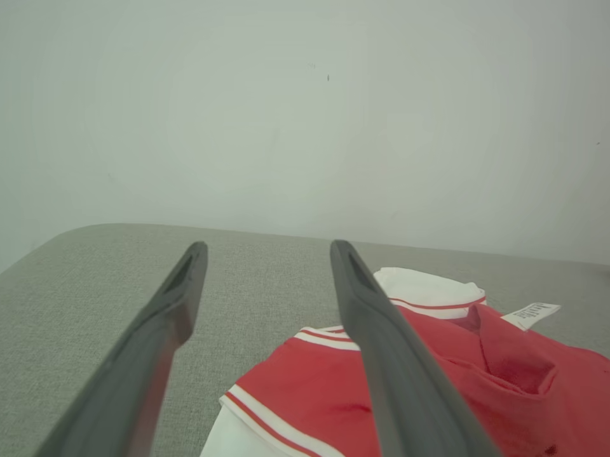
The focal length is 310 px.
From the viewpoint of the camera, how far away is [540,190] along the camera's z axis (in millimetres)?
681

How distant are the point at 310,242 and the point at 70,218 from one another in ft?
1.687

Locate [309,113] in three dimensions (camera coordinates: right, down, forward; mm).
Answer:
(7, -211, 570)

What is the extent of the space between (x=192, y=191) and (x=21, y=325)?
0.392 meters

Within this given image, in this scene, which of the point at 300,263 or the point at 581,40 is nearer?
the point at 300,263

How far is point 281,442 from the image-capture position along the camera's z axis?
18.8 centimetres

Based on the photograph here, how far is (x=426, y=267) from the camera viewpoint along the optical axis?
44.0cm

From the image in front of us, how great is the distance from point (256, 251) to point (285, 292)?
10.2cm

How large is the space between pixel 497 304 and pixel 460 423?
0.381 metres

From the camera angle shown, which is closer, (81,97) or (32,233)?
(81,97)

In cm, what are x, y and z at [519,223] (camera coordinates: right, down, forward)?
(46.0, -0.9, 70.5)

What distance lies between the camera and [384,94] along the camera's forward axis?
575 mm

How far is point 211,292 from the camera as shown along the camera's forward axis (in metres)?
0.310

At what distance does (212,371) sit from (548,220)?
0.780m

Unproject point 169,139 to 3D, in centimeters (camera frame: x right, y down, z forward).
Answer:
(-25.4, -16.8, 55.1)

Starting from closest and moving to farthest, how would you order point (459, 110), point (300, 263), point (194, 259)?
point (194, 259) < point (300, 263) < point (459, 110)

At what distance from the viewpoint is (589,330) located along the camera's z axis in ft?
1.175

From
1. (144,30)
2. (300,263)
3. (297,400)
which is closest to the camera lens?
(297,400)

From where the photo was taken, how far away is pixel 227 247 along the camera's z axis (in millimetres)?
411

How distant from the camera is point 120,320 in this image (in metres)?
0.257

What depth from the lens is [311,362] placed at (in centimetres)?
22.9

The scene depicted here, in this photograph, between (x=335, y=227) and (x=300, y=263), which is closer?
(x=300, y=263)

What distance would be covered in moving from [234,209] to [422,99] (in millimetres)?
406
